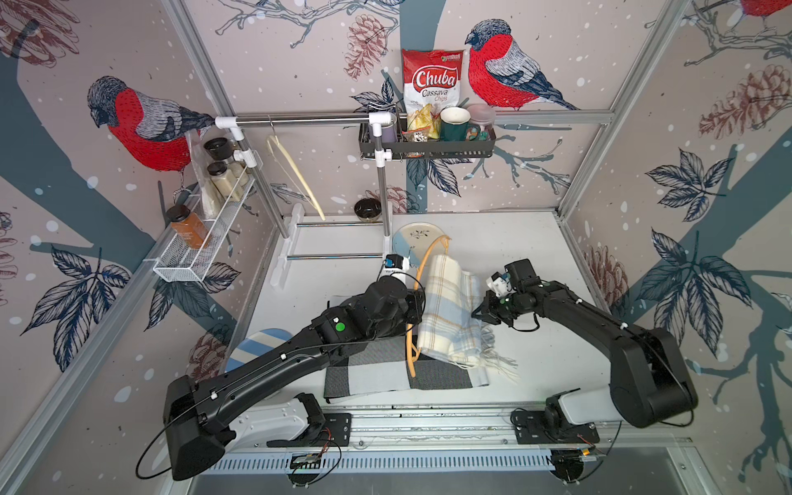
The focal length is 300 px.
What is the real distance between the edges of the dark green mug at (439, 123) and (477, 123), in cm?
11.0
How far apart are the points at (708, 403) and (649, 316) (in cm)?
22.8
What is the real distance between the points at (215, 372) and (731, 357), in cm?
127.4
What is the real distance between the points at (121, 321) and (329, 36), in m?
0.81
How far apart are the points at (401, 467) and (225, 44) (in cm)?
115.3
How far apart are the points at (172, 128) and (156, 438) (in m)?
0.68
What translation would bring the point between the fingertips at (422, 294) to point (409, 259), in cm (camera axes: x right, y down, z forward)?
-3.2, -8.9, -6.3
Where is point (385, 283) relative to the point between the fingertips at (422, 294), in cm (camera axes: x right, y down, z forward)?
-7.7, -5.6, -19.2
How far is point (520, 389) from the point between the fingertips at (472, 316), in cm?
22.6
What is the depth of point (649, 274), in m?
0.84
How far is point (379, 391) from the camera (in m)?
0.80
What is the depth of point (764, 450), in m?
0.58
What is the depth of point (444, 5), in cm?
76.0
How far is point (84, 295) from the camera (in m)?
0.53
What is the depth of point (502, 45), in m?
0.83
